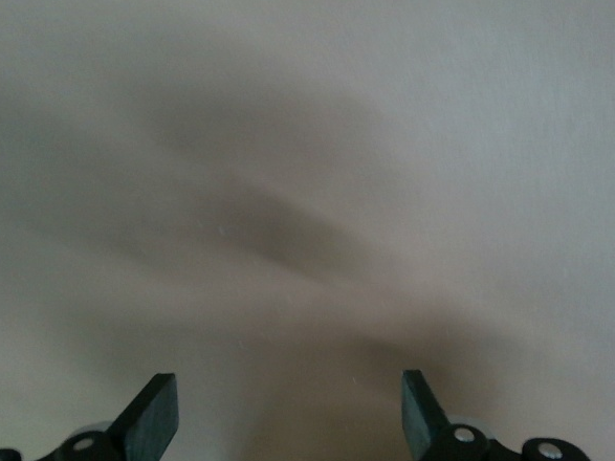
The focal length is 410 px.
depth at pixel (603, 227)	0.235 metres
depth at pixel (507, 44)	0.210 metres
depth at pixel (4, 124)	0.258 metres
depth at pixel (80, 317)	0.301 metres
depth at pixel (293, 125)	0.237 metres
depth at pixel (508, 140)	0.226 metres
